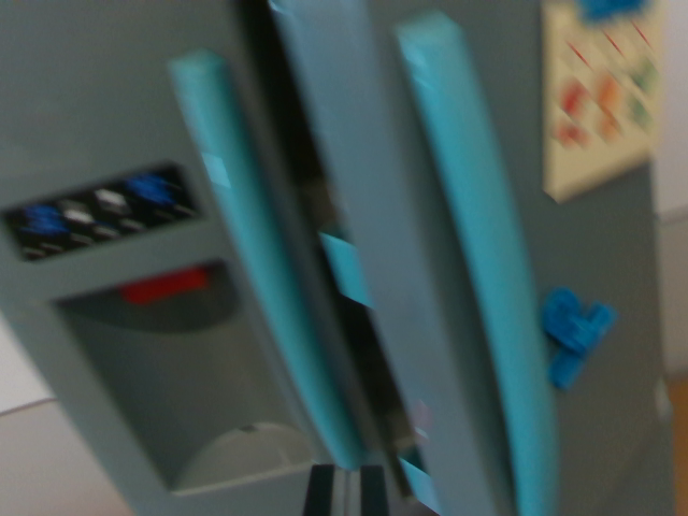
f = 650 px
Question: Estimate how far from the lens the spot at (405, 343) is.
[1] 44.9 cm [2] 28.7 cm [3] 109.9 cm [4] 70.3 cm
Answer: 2

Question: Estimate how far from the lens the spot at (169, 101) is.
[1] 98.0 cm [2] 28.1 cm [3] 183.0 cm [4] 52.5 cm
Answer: 2

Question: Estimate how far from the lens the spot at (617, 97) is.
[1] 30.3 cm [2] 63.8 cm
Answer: 1

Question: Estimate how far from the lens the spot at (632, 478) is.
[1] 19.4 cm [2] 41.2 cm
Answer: 2

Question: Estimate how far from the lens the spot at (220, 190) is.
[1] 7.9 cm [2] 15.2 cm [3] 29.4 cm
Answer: 3

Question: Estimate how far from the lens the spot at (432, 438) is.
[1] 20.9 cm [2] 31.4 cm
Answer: 2

